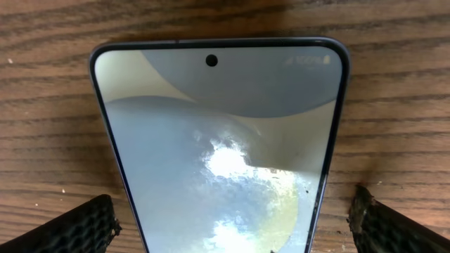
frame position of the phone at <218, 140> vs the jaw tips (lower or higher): higher
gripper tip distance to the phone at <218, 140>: 3.3 centimetres
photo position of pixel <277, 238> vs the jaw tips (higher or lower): lower
